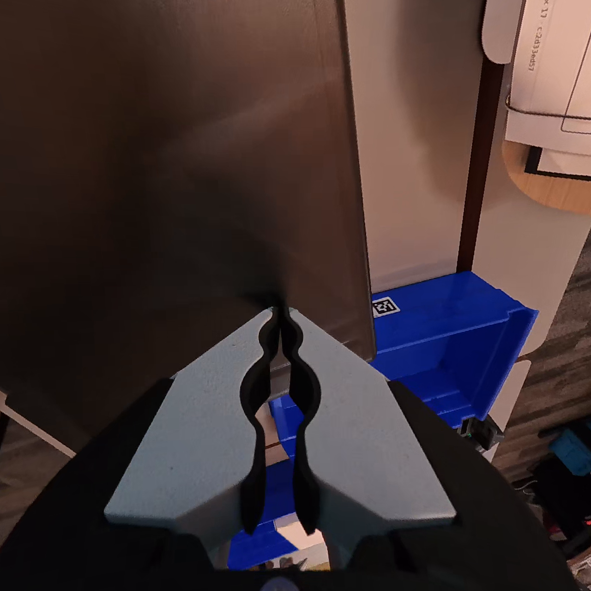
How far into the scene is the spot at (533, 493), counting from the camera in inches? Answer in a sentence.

In this image, the depth of the spot at (533, 493) is roughly 132 inches.

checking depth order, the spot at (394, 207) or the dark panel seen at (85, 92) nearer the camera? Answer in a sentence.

Comparing the spot at (394, 207) with the dark panel seen at (85, 92), the nearer to the camera is the dark panel seen at (85, 92).

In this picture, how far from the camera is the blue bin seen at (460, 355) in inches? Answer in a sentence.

From where the picture was taken, the blue bin seen at (460, 355) is about 21 inches away.

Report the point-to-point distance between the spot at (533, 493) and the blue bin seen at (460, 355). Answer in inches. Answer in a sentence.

From the spot at (533, 493) to the blue bin seen at (460, 355) it is 152 inches.

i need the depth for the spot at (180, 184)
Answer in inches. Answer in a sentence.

The depth at the spot at (180, 184) is 5 inches.

